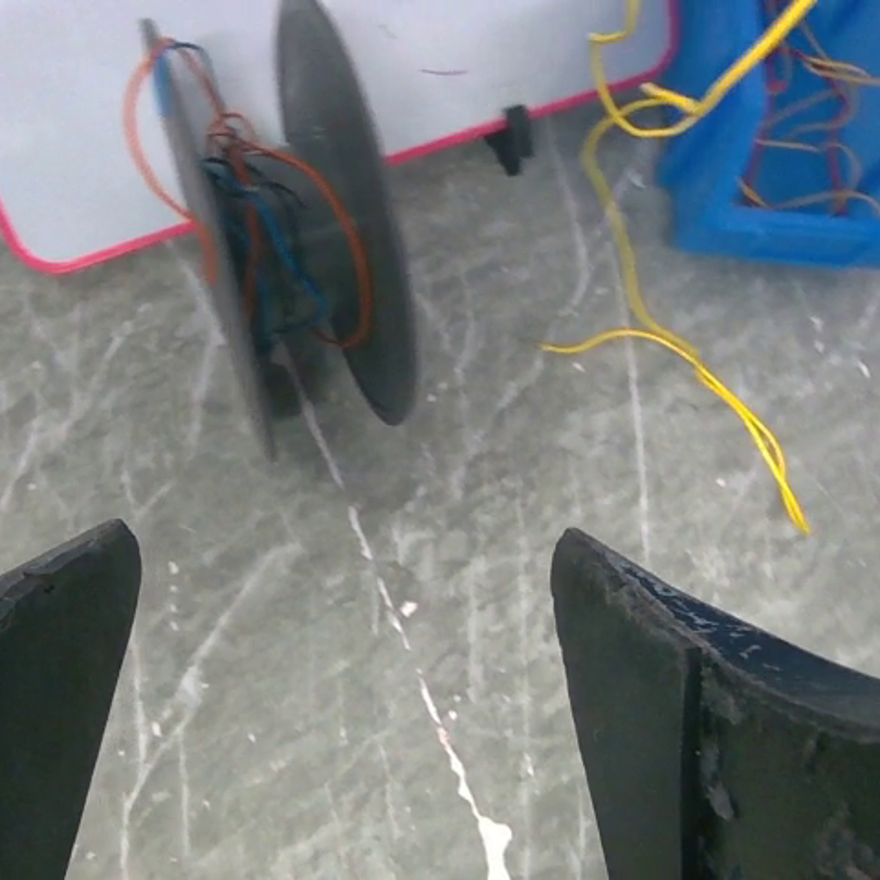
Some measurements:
[INFO] end effector to the whiteboard at pixel (30, 63) axial (mm): 319
[INFO] the whiteboard at pixel (30, 63) lateral side: left
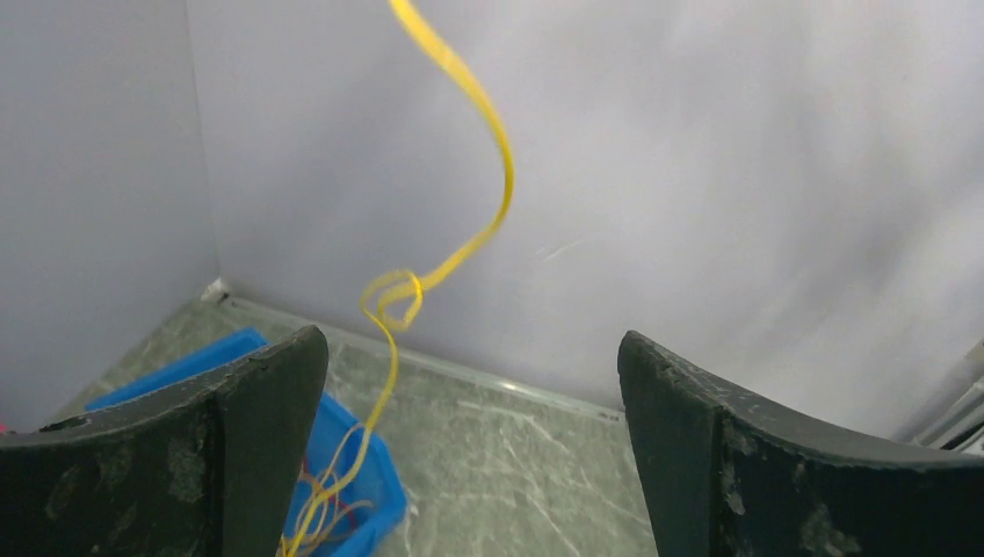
[INFO] end effector to the blue bin at pixel (377, 487) axial (mm): 62
[INFO] the blue bin at pixel (377, 487) lateral side: left
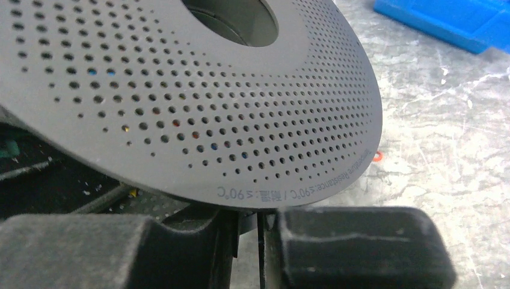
[INFO] end effector to the blue bin at pixel (468, 22) axial (mm): 167
[INFO] the blue bin at pixel (468, 22) lateral side: right
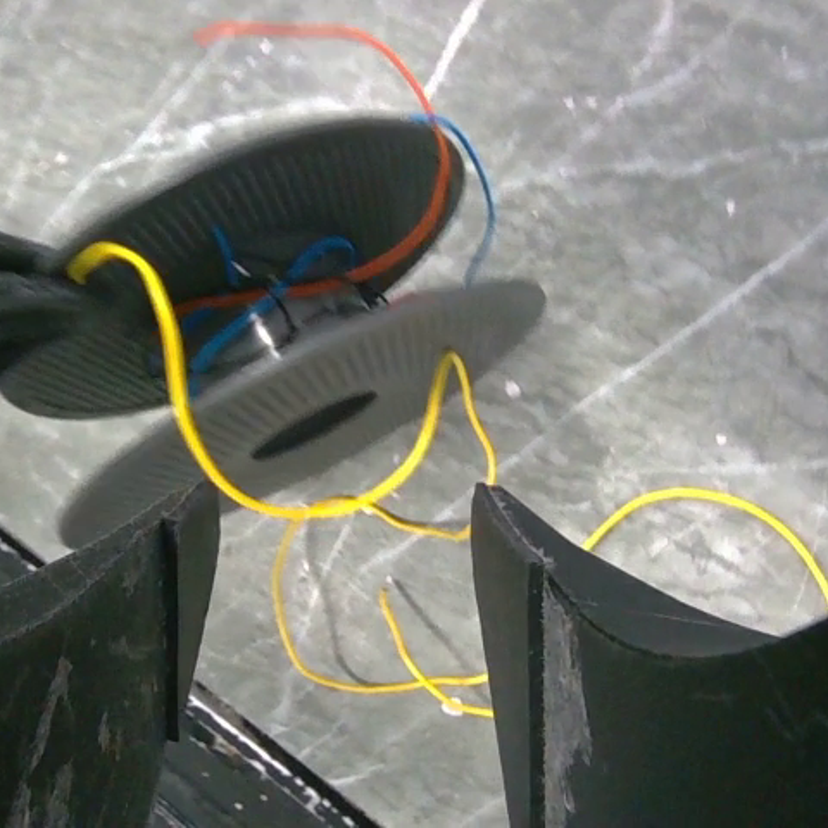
[INFO] end effector to the spool at pixel (325, 180) axial (mm): 124
